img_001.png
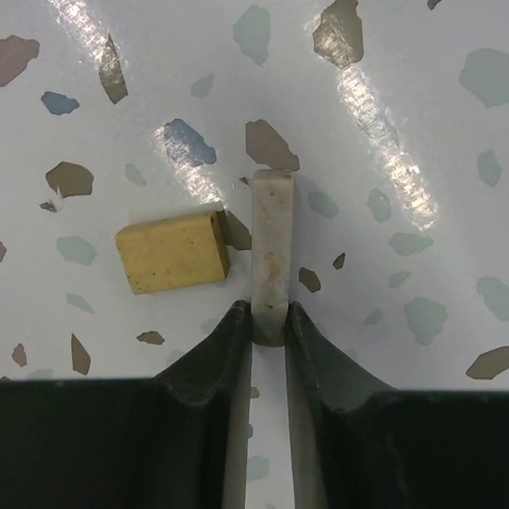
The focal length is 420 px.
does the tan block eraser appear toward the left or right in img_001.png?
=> left
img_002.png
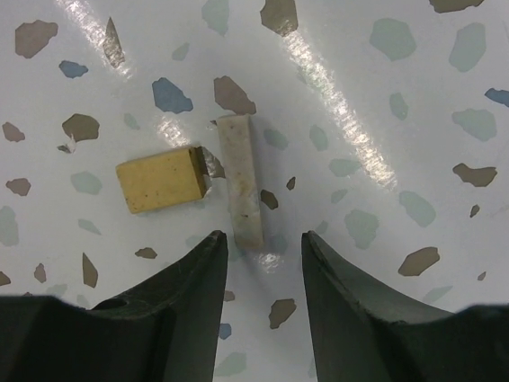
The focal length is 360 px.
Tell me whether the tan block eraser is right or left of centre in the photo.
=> left
